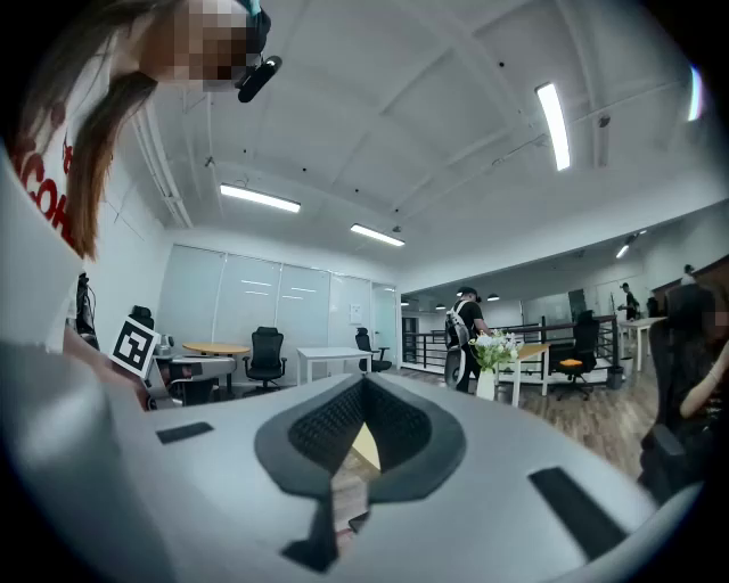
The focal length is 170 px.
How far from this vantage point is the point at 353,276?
4.005m

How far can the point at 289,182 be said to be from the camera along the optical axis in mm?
2491

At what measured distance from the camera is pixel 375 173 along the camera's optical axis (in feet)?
8.654

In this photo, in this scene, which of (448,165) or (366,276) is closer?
(448,165)

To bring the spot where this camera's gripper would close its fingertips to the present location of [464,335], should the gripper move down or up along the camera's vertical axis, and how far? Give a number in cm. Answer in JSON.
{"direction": "down", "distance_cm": 44.3}

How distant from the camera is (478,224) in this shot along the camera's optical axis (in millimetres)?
3067

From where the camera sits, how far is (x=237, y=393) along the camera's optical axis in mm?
1966

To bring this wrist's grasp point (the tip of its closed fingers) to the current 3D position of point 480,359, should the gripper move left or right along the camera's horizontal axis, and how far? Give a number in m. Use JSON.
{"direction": "right", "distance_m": 0.463}

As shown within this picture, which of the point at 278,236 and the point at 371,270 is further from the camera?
the point at 371,270

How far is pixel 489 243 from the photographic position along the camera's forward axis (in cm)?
288.0

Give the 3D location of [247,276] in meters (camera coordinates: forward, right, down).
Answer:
(2.785, -2.146, -0.250)

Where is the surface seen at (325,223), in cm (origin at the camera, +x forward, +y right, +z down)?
(374.8, -91.7, -151.9)

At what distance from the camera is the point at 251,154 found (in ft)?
6.514

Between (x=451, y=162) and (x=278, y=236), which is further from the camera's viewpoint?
(x=278, y=236)

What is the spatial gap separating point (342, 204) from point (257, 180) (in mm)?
1630

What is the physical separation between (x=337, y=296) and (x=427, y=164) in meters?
3.047

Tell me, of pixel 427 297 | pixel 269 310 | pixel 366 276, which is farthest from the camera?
pixel 427 297

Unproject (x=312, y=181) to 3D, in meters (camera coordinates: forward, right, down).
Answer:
(2.650, -0.917, -1.895)

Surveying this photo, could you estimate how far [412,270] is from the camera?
4527mm

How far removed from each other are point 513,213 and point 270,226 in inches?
189.33

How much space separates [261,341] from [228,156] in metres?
3.064

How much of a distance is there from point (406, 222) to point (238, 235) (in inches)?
141.17

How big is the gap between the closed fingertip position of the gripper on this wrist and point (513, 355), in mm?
725

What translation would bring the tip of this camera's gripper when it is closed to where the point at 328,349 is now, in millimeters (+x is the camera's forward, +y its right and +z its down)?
(2761, -629, 980)

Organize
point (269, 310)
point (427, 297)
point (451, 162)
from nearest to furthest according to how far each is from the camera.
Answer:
point (451, 162), point (269, 310), point (427, 297)

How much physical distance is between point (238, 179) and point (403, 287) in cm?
454.0

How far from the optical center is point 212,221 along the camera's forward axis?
2574 mm
